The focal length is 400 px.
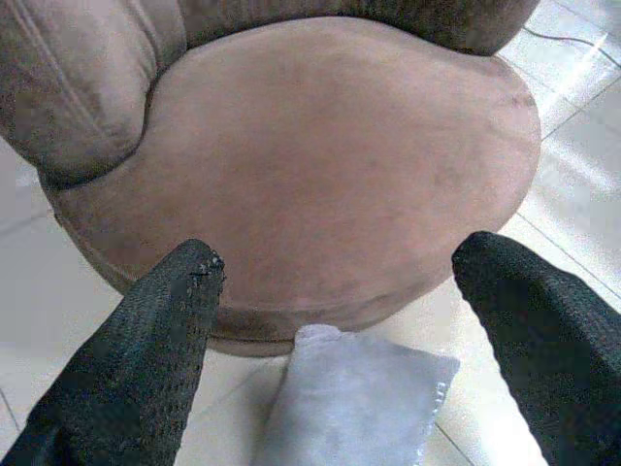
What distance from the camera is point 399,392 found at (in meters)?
0.537

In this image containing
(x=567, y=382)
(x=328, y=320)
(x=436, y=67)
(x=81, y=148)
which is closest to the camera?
(x=567, y=382)

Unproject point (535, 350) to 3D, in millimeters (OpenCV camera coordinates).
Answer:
(41, 22, 74)

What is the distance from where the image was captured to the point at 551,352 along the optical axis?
2.72 inches

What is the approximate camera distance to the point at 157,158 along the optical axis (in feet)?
1.674

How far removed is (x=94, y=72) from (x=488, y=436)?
869 millimetres

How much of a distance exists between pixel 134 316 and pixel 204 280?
2.2 cm

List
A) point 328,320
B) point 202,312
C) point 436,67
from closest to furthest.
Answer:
1. point 202,312
2. point 328,320
3. point 436,67

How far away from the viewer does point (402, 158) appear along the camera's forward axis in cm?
53.4

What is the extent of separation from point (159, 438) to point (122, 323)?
21 mm

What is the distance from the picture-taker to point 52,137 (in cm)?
40.9

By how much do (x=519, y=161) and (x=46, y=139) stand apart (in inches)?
24.71

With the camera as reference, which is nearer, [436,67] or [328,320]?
[328,320]

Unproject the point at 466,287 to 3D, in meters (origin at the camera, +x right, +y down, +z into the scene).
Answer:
(0.038, 0.014, 0.101)

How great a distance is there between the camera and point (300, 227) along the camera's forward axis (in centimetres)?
47.2

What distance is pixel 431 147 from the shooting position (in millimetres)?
556

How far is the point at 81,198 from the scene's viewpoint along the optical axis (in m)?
0.491

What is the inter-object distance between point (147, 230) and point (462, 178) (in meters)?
0.417

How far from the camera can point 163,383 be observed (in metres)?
0.068

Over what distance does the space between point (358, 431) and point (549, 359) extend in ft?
1.664

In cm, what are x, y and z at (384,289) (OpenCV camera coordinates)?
(8.6, 7.0, 49.9)

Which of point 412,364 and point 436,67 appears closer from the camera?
point 412,364

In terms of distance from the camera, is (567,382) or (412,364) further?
(412,364)
